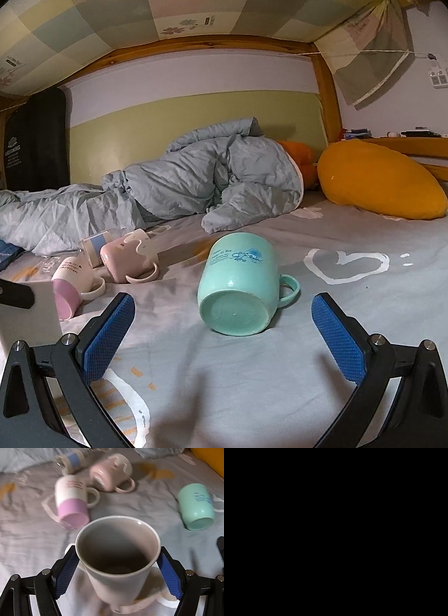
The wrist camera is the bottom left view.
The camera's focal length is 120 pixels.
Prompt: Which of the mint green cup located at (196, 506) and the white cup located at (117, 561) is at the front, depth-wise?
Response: Should be the white cup.

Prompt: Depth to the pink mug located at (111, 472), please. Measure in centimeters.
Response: I'd estimate 27.6 centimeters.

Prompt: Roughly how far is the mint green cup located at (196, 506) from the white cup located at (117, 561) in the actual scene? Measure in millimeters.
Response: About 197 millimeters apart.

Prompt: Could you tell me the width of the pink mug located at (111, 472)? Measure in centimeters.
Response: Around 11.0 centimeters across.

